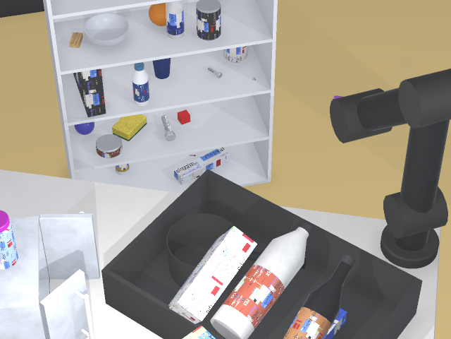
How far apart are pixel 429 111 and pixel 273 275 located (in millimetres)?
484

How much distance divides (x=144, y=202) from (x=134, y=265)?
0.256 m

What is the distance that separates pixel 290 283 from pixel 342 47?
6.161 feet

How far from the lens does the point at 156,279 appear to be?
2.574 m

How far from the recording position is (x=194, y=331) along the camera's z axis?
87.37 inches

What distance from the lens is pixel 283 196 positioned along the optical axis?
145.12 inches

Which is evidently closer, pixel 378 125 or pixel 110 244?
pixel 378 125

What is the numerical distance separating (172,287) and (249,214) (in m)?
0.270

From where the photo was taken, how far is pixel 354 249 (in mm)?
2486

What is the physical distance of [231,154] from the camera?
381.7 centimetres

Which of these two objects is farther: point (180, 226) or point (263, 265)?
point (180, 226)

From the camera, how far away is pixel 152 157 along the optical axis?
352.1cm

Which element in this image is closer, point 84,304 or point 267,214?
point 84,304

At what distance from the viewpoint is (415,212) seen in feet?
8.189

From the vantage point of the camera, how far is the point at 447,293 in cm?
338.8

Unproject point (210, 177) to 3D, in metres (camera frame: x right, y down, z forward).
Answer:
(-0.037, 0.020, 2.666)

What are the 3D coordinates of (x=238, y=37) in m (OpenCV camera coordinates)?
(0.040, -0.401, 3.301)
